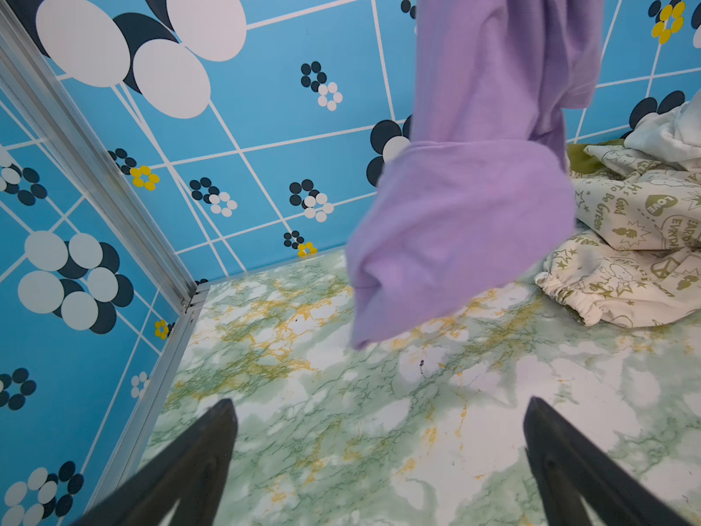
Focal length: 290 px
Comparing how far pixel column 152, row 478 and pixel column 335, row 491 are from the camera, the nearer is pixel column 152, row 478.
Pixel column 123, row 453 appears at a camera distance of 407mm.
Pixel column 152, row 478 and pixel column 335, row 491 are 262mm apart.
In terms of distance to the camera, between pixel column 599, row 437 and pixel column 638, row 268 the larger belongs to pixel column 638, row 268.
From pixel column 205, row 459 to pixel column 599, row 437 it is 321mm.
